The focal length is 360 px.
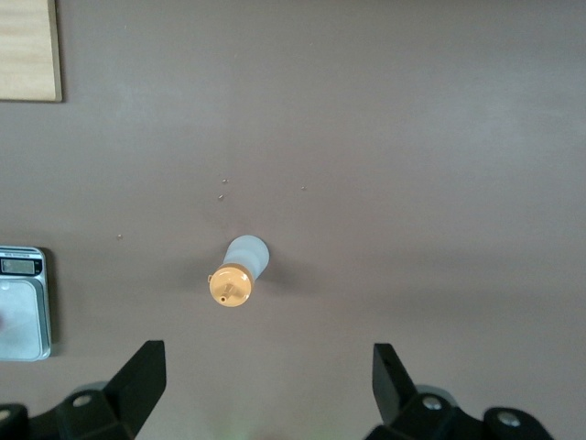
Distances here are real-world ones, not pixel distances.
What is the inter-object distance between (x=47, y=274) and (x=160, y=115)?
13.55 inches

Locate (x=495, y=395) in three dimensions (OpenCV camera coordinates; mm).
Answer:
(366, 317, 640)

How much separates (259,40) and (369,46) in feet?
0.557

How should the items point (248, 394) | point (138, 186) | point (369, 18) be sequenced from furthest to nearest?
point (248, 394) → point (138, 186) → point (369, 18)

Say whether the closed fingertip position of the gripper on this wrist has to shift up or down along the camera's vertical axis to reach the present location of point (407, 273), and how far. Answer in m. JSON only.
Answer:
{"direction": "down", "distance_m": 0.029}

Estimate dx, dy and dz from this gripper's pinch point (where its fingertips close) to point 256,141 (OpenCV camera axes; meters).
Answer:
(-0.051, -0.188, 0.406)

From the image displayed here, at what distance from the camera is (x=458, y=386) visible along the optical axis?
2.094 feet

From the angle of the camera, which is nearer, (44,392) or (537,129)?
(537,129)

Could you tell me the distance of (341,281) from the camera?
60.8cm

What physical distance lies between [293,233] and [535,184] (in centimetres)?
40.4

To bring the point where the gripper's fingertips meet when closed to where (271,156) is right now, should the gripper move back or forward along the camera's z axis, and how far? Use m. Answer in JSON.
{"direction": "forward", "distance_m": 0.410}

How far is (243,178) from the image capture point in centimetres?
58.0

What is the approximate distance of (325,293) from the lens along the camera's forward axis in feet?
2.008

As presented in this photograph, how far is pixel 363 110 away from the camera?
1.835 feet

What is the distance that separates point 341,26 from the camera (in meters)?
0.539

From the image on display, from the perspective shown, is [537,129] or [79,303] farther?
[79,303]

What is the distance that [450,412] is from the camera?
10.1cm

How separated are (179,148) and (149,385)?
49.2 cm

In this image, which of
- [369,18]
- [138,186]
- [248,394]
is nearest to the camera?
[369,18]

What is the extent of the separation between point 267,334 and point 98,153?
1.370 ft

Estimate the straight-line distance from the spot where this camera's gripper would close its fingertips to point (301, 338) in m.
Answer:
0.487

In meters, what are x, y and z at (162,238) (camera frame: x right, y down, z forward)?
(-0.225, 0.029, 0.600)

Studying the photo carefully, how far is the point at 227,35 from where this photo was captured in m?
0.543

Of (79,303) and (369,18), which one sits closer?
(369,18)

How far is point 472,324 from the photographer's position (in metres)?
0.617

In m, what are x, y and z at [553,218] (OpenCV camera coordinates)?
(0.429, -0.005, 0.583)

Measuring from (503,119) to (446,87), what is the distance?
105 millimetres
